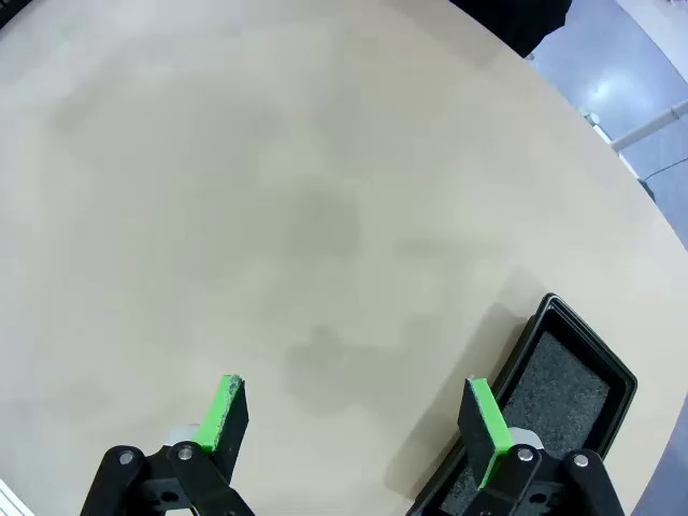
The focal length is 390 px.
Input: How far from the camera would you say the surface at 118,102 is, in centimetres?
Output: The surface at 118,102 sits about 24.8cm away.
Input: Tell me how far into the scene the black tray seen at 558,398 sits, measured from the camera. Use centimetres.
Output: I'd say 25.0cm.
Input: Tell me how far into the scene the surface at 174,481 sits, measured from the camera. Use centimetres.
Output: That's 7.9cm.
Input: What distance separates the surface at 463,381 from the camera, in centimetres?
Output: About 25.4cm.
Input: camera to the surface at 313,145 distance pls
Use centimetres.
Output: 26.6cm from the camera.
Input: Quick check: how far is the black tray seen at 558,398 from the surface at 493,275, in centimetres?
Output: ~10.8cm
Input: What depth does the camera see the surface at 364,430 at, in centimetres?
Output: Close to 23.9cm.
